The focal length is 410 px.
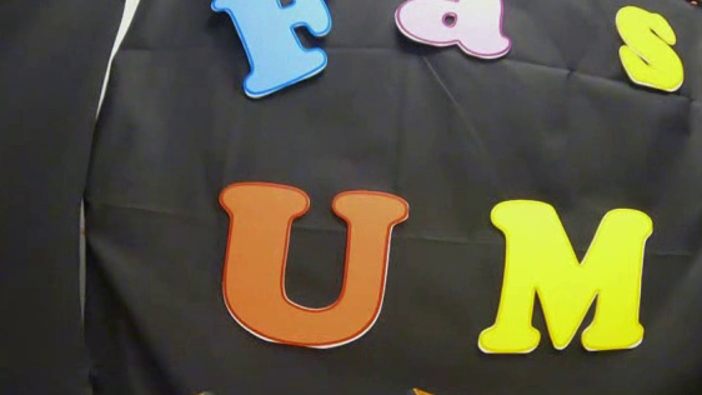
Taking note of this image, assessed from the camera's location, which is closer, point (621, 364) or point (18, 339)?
point (18, 339)

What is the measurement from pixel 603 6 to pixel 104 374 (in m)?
1.284

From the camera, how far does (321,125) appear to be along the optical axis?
2.086ft

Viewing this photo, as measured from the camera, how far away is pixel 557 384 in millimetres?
529

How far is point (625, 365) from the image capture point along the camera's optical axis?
516mm

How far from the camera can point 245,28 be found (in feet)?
2.190

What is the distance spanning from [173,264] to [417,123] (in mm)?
472

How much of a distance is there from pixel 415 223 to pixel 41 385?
70.1 centimetres

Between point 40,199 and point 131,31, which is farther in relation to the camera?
point 131,31

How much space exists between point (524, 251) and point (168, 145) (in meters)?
0.619

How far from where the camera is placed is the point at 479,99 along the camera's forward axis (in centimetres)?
62.5

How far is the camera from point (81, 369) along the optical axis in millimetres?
517

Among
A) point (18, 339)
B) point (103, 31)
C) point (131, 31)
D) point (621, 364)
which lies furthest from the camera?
point (131, 31)

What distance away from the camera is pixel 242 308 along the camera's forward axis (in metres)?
0.576

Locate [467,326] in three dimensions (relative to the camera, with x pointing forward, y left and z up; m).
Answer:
(0.563, -0.182, -0.221)

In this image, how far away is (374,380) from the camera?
55.3 centimetres

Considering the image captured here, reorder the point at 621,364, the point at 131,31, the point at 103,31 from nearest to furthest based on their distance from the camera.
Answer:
the point at 621,364
the point at 103,31
the point at 131,31

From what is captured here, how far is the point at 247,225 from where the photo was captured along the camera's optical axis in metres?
0.605

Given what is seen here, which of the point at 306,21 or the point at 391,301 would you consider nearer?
the point at 391,301

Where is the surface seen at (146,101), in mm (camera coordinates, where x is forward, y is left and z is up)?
(636, 365, 204)

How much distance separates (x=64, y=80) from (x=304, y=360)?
668 mm

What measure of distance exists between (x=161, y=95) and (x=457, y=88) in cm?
51.8

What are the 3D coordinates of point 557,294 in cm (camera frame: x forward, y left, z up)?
(56.0, -33.4, -16.9)
